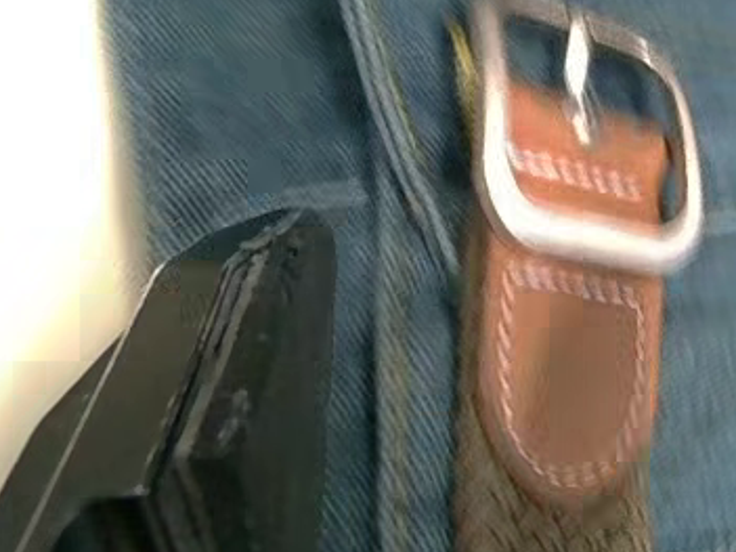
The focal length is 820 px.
### In this image, is the rigid buckle at (581, 135) over 160 millimeters away from the camera? Answer in JSON.
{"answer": false}

### How much is the distance from pixel (317, 210) to pixel (556, 175)? I need it in millimetres. Answer in JSON.
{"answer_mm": 33}

### Tell me how far into the scene pixel (344, 273) sits, measured from the camera. I need it in millimetres. Answer in JSON.
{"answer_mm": 109}

### Q: distance between the rigid buckle at (581, 135) and pixel (414, 538)? I need it in millimetres. Answer in JSON.
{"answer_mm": 58}

